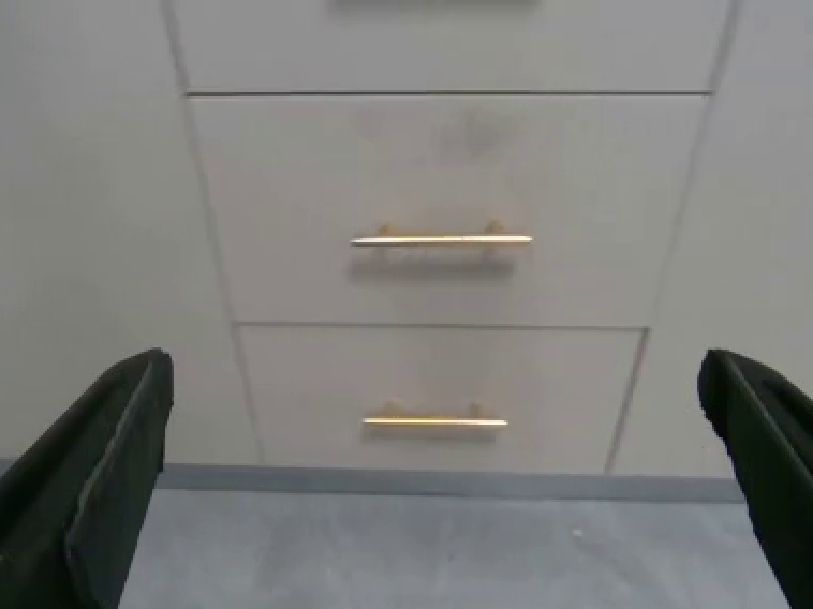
<question>distance from camera to the drawer at (560, 168)? Tell me briefly.</question>
<answer>0.544 meters, roughly.</answer>
<question>What's your best estimate of how long the drawer at (560, 168) is? Tell me briefly.</question>
<answer>Maybe 0.379 meters.</answer>
